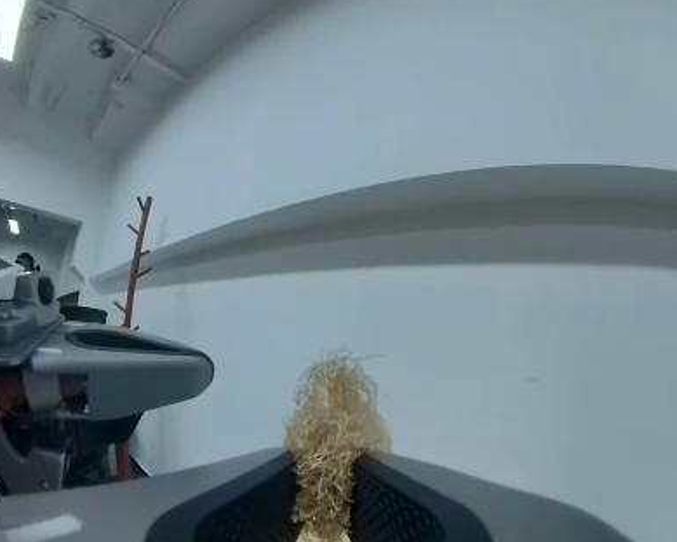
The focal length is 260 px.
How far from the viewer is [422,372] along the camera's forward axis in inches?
23.33

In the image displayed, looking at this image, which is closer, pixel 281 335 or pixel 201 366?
pixel 201 366

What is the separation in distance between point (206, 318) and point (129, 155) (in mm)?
2312

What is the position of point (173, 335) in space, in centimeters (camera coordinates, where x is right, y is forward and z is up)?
(-86.3, 119.3, -31.0)

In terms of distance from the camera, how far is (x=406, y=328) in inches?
25.26

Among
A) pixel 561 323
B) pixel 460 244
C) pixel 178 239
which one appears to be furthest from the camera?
pixel 178 239

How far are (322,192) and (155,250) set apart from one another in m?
1.019

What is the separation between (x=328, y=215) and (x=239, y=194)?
1.127 ft

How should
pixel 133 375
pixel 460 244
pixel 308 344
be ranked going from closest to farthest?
pixel 133 375
pixel 460 244
pixel 308 344

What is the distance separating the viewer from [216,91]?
1299 millimetres

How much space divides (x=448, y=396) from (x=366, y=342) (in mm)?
251

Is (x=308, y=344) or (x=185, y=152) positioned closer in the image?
(x=308, y=344)

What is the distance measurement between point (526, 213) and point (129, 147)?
3390mm

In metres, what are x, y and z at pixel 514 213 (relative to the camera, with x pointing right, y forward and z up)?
(0.423, 0.583, 0.152)

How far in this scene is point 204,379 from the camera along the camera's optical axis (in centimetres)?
13.0

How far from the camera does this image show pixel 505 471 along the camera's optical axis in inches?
16.91

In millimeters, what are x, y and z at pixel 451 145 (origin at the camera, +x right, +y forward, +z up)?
(244, 544, 279)

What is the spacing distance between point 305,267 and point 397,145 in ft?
1.466

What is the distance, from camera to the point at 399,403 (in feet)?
1.954

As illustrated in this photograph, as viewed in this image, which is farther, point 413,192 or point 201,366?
point 413,192

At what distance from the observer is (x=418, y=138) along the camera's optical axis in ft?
1.937

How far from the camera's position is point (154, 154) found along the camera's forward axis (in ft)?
5.368

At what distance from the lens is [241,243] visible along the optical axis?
3.423 ft
